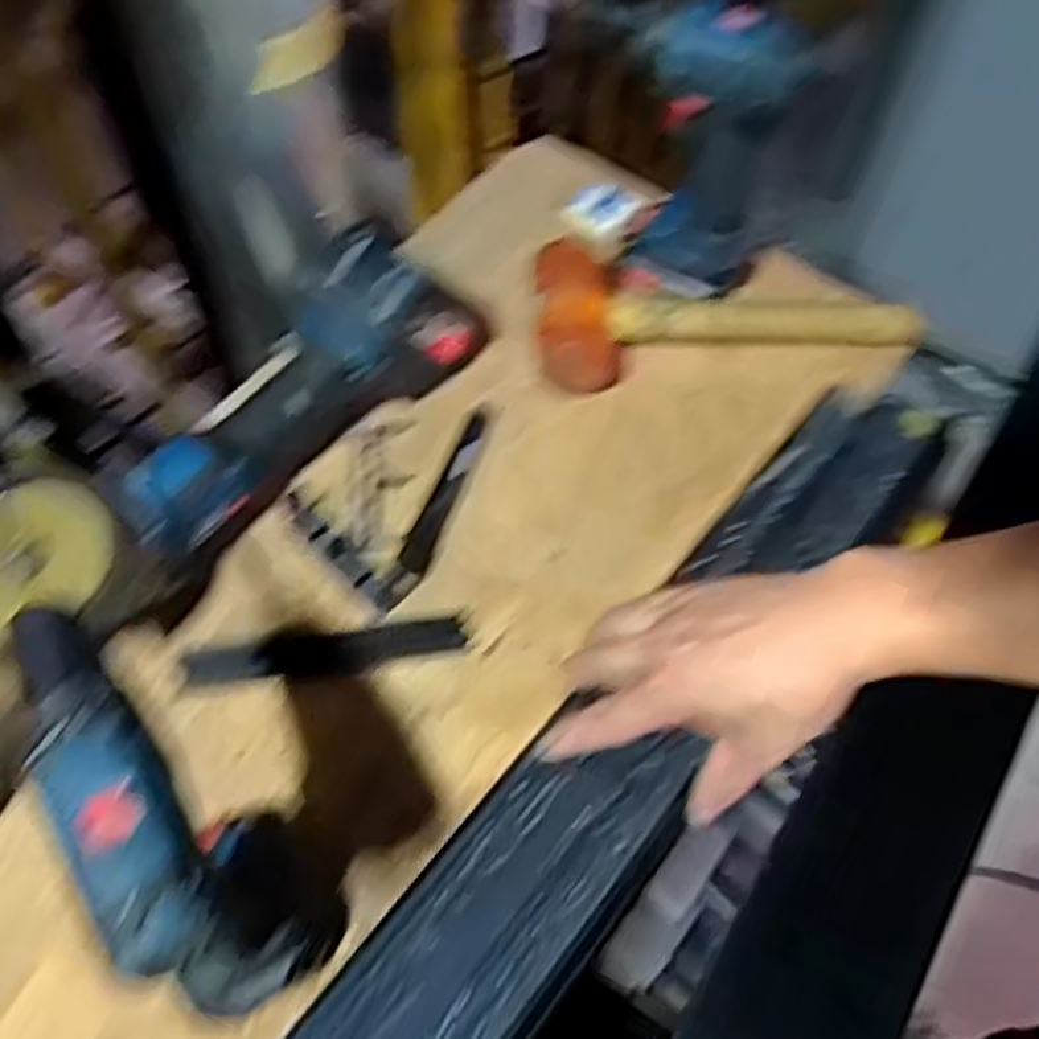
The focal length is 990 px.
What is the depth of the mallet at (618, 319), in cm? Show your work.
Edges: (534, 264), (920, 342)
Real size ≈ 29.2 cm
Apparent size = √((920 − 534)² + (342 − 264)²) = 394 px
Distance from the camera = focal length × real size ÷ apparent size = 990 × 29.2 ÷ 394 = 73.4 cm
